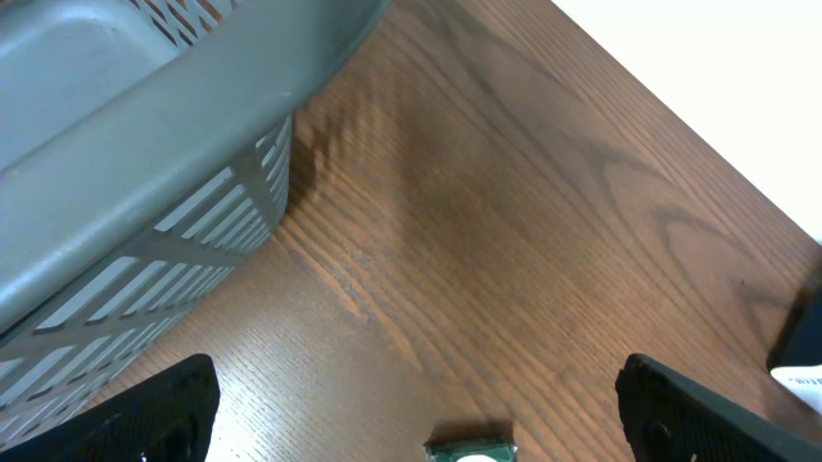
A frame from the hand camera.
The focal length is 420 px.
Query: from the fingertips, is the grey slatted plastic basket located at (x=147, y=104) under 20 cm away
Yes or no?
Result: Yes.
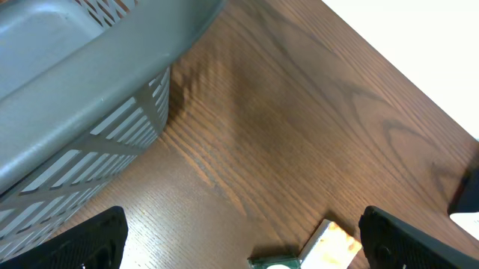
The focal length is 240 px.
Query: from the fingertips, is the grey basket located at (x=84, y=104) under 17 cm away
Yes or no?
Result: Yes.
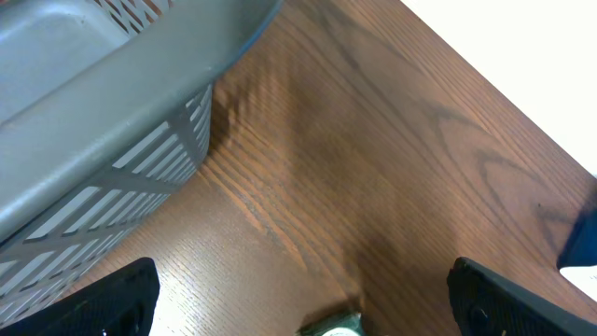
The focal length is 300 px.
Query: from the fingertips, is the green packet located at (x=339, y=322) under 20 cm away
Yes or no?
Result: No.
